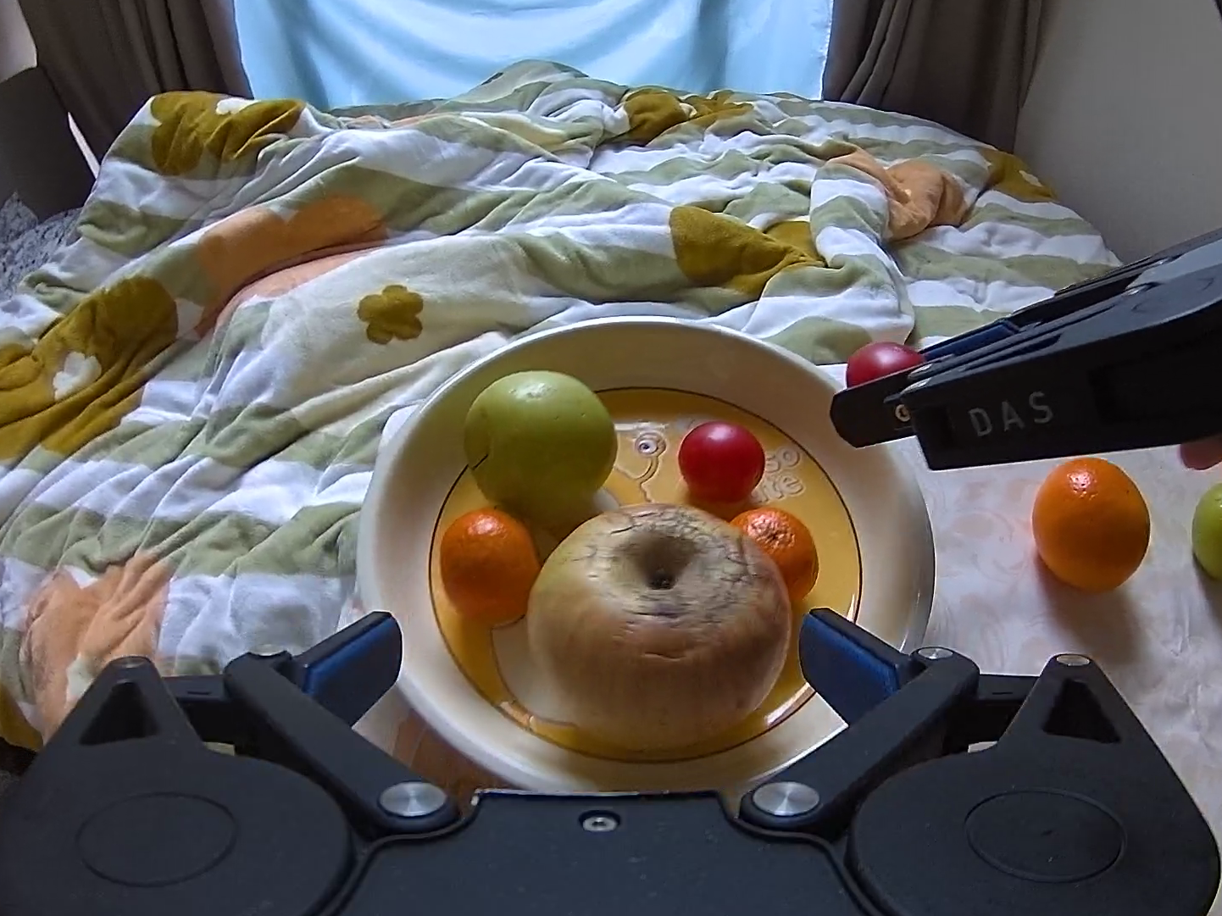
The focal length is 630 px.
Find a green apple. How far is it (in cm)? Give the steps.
Location: (541, 441)
Endpoints: (465, 419), (609, 474)
Size in the image = √((609 − 465)² + (474 − 419)²) = 154 px
Actual size ≈ 5.3 cm
Distance = focal length × actual size ÷ size in the image = 630 × 5.3 ÷ 154 = 21.7 cm
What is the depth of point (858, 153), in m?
0.774
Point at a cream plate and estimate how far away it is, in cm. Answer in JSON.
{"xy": [897, 509], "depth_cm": 20.8}
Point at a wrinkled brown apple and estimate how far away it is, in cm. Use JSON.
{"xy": [659, 628], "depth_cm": 14.5}
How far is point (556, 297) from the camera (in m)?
0.612
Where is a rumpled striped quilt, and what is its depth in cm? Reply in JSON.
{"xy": [430, 263], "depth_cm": 59.1}
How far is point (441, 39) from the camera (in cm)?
107.5
